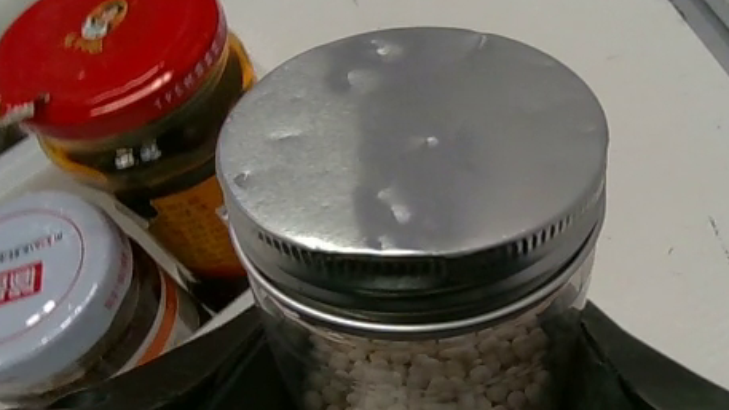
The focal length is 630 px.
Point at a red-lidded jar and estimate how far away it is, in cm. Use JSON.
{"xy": [123, 69], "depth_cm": 16.2}
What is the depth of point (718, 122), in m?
0.308
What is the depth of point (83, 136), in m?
0.161
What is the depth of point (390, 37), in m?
0.108
